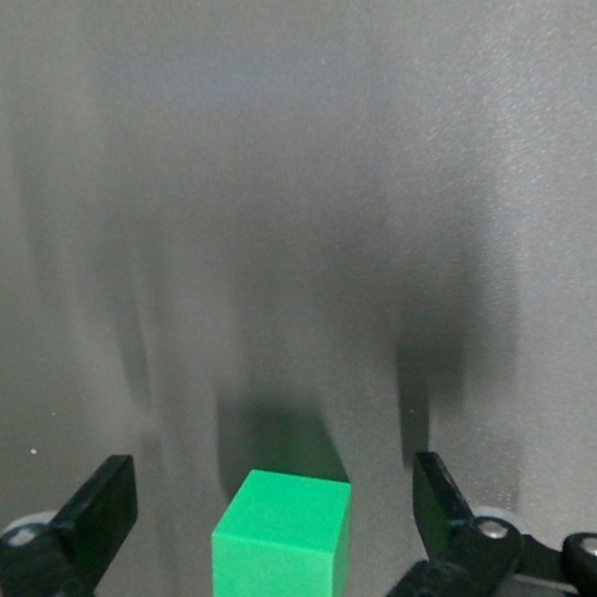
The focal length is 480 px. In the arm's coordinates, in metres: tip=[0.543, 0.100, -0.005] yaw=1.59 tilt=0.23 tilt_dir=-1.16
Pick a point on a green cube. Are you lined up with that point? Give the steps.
Green cube: at (281, 535)
Where the gripper would land: (275, 486)
Gap right in the picture ≈ 0.010 m
Gap up in the picture ≈ 0.002 m
Picture right, in the arm's axes = (cos(yaw), sin(yaw)) = (cos(1.59), sin(1.59)) = (-0.019, 1.000)
Picture up, in the arm's axes = (-sin(yaw), cos(yaw)) = (-1.000, -0.019)
Move = gap right × picture right + gap up × picture up = 0.010 × (-0.019, 1.000) + 0.002 × (-1.000, -0.019) = (-0.002, 0.010) m
Goal = tip + move = (0.543, 0.100) + (-0.002, 0.010) = (0.541, 0.110) m
Length of the move = √((-0.002)² + 0.010²) = 0.010 m
Lined up (within 0.02 m)? 0.010 < 0.02, so yes
